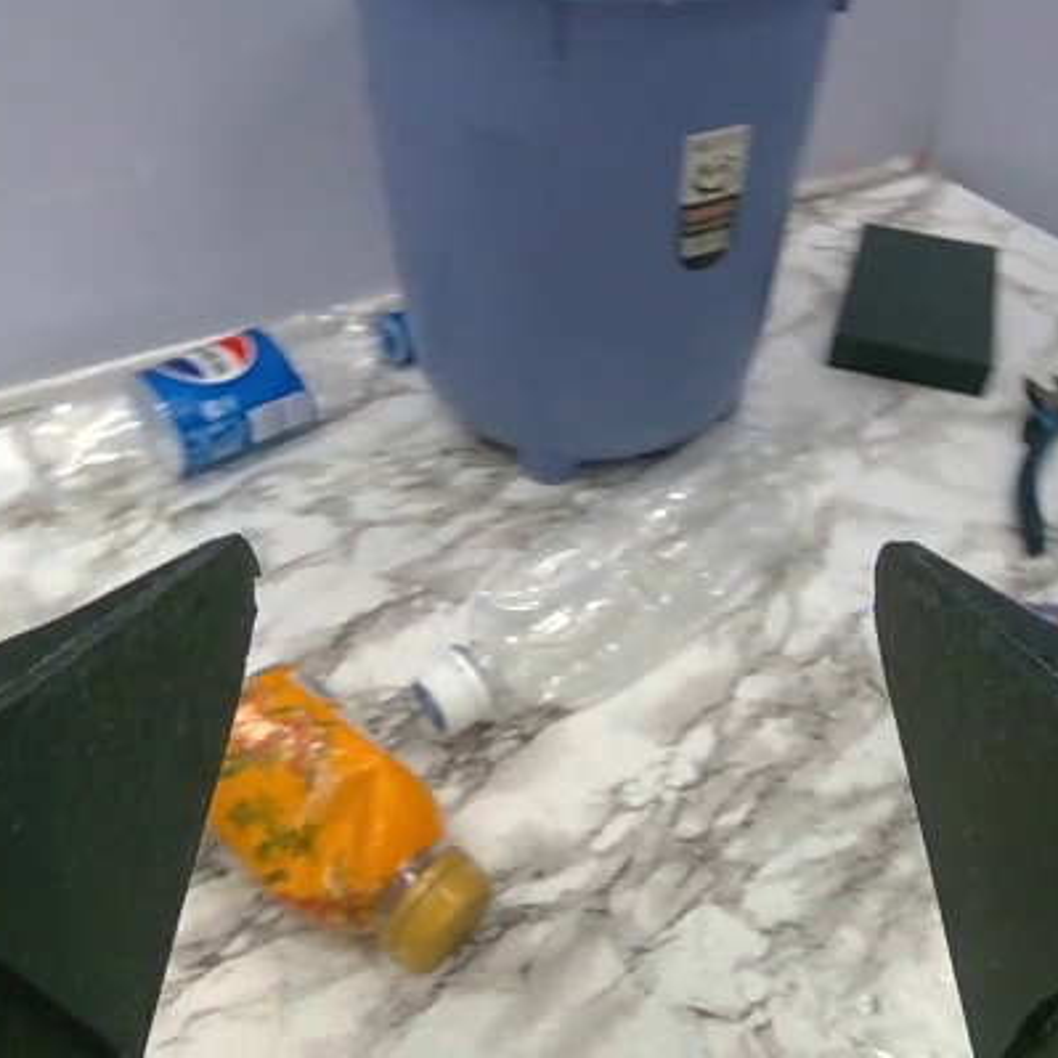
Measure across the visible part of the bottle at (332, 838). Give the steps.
Real size ≈ 5.9 cm
Edge pixels: (281, 898), (400, 762)
Apparent size = √((400 - 281)² + (898 - 762)²) = 181 px
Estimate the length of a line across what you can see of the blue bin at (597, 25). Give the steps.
Real size ≈ 19.8 cm
Edge pixels: (388, 190), (809, 106)
Apparent size = √((809 - 388)² + (190 - 106)²) = 429 px
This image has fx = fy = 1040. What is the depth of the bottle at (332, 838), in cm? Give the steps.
Distance from the camera = focal length · real size / apparent size = 1040 · 5.9 / 181 = 33.9 cm
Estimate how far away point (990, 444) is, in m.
0.612
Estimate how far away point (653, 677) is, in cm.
47.1
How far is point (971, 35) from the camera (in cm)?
87.6
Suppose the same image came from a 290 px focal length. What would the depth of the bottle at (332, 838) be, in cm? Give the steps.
Distance from the camera = focal length · real size / apparent size = 290 · 5.9 / 181 = 9.5 cm
